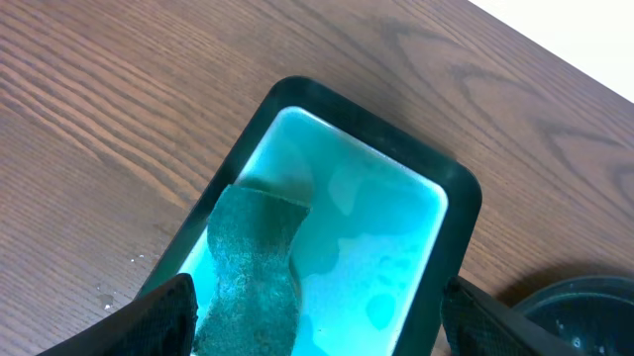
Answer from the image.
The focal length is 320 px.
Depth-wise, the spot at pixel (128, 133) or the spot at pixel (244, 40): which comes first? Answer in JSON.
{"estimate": "spot at pixel (128, 133)"}
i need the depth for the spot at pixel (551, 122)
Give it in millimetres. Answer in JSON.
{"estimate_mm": 336}
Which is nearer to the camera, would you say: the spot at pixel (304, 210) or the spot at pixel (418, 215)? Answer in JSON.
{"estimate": "spot at pixel (304, 210)"}
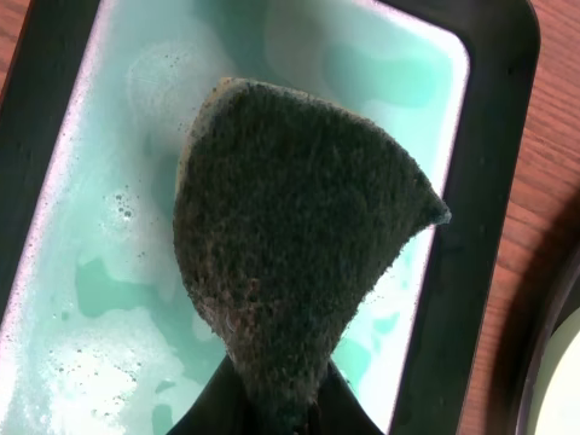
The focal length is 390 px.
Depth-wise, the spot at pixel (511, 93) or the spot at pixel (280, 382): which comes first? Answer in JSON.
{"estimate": "spot at pixel (280, 382)"}
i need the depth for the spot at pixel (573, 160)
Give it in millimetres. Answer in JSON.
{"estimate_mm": 228}
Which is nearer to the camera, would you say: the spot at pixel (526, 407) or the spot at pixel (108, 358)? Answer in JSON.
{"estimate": "spot at pixel (108, 358)"}
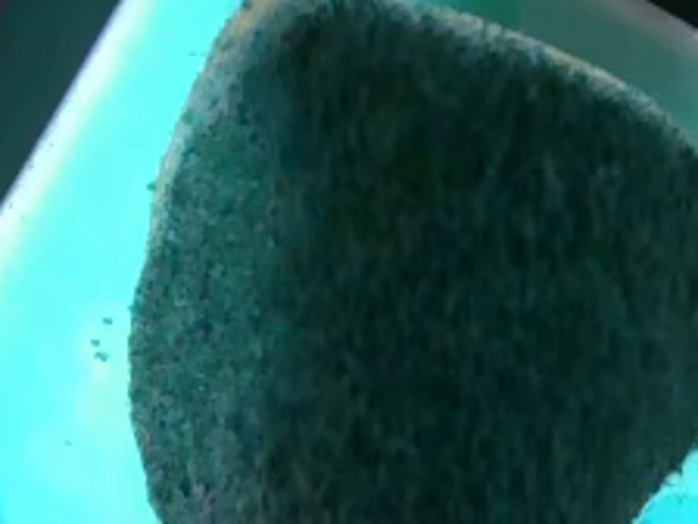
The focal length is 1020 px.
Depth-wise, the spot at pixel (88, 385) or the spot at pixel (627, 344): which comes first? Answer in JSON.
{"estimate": "spot at pixel (627, 344)"}
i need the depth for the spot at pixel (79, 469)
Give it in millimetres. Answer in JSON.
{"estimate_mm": 197}
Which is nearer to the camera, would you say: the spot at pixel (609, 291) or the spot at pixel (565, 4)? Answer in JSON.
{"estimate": "spot at pixel (609, 291)"}
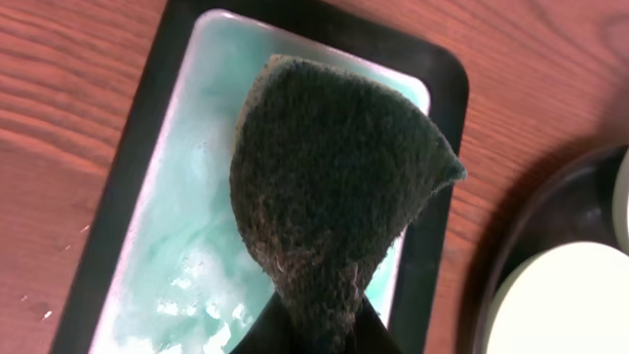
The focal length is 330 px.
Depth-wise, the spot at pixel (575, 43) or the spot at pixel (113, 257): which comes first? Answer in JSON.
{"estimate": "spot at pixel (113, 257)"}
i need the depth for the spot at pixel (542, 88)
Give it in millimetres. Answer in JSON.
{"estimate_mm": 280}
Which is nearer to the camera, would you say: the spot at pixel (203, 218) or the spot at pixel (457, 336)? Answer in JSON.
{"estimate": "spot at pixel (203, 218)"}
